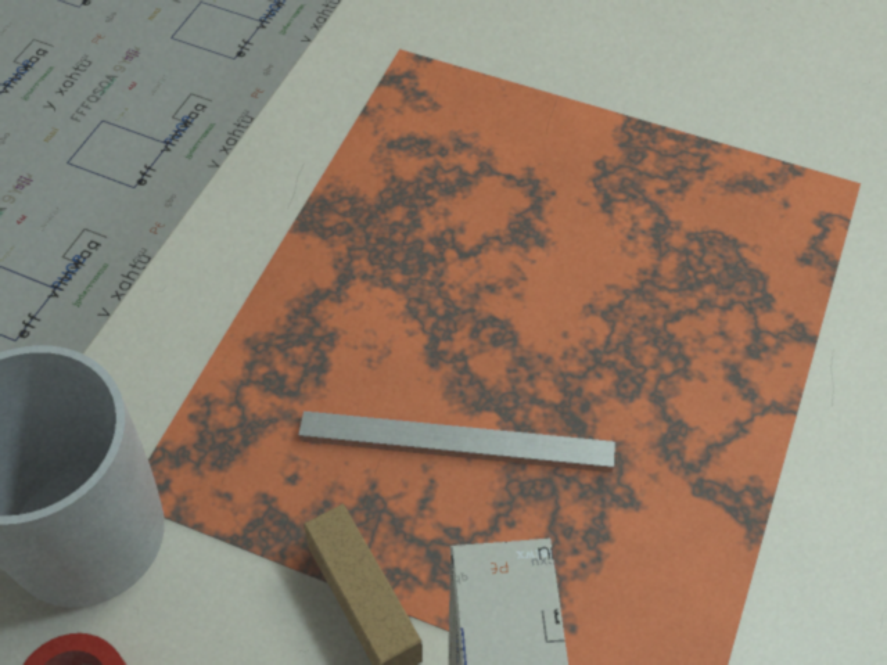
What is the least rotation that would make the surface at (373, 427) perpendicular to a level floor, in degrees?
90
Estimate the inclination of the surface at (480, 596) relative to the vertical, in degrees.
90
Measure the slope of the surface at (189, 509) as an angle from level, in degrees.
0
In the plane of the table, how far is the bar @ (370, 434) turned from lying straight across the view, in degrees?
6
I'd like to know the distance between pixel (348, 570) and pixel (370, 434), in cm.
8.2
